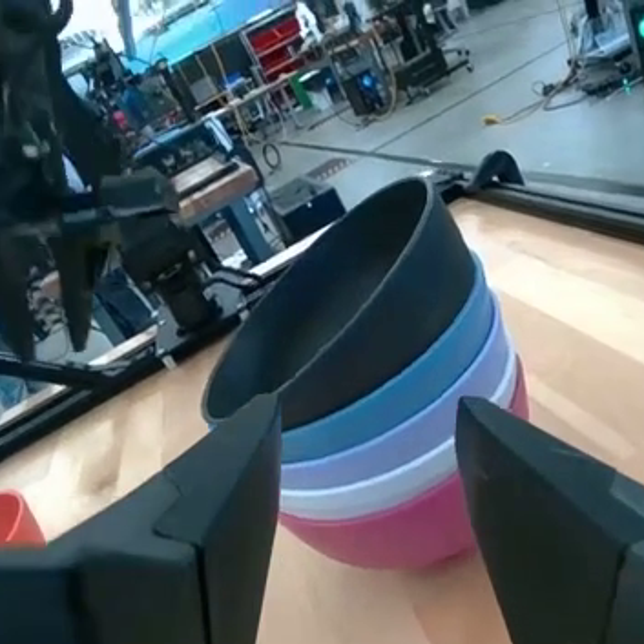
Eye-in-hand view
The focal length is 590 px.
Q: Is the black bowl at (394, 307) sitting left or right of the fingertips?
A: right
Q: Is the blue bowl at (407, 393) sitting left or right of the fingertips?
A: right
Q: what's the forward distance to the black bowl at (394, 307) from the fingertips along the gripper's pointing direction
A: 4.0 inches
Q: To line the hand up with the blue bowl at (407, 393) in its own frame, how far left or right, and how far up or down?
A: right 0.8 inches, then down 1.7 inches
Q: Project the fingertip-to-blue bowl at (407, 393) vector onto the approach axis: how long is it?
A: 3.8 inches
